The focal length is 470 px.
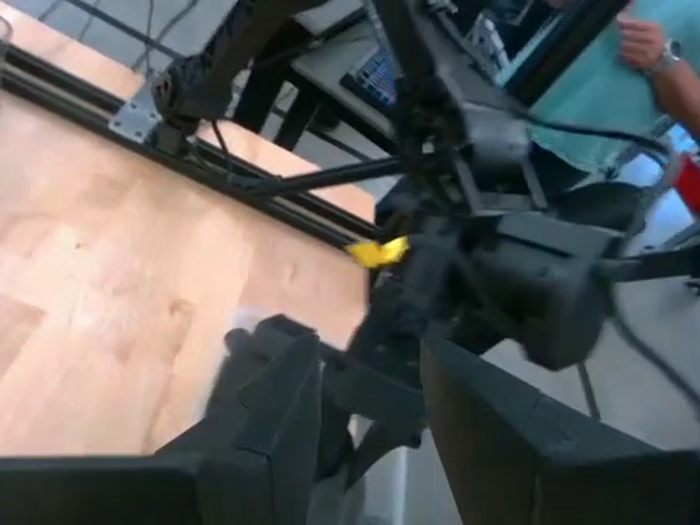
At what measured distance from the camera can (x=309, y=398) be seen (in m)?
0.085

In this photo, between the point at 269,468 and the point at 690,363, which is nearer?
the point at 269,468

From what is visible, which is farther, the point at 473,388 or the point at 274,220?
the point at 274,220

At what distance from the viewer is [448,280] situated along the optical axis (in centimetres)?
29.4

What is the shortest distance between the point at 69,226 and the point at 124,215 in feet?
0.226

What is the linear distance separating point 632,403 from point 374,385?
2.646 m

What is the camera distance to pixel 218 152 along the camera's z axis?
0.718m

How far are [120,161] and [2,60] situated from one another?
0.210 meters

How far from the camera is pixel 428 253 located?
0.967 ft

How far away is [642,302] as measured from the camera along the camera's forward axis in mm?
3281

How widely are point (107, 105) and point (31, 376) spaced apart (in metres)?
0.422

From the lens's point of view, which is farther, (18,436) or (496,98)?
(18,436)

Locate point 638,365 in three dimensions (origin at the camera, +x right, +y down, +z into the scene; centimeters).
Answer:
(159.5, 57.2, 269.9)

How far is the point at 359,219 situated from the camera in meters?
0.801

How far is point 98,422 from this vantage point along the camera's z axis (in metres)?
0.426

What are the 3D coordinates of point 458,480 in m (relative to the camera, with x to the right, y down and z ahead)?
(0.019, 0.039, 0.085)

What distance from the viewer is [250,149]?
2.555ft
